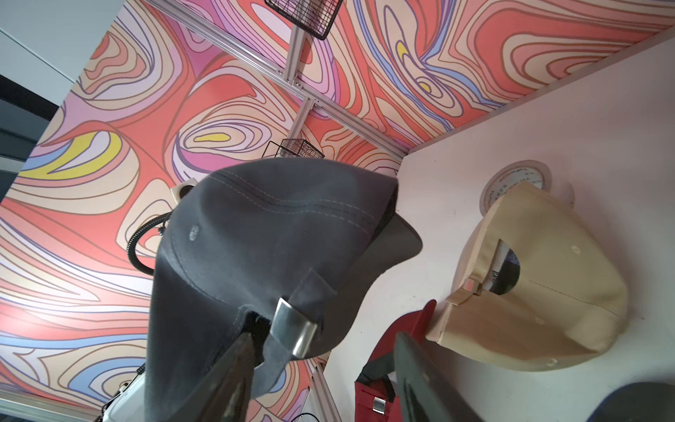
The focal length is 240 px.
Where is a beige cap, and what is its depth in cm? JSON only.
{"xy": [554, 323], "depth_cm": 25.5}
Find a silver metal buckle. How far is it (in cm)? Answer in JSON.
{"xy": [378, 403], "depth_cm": 38.8}
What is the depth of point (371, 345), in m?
0.56
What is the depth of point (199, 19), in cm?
69.5
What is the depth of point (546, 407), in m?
0.25
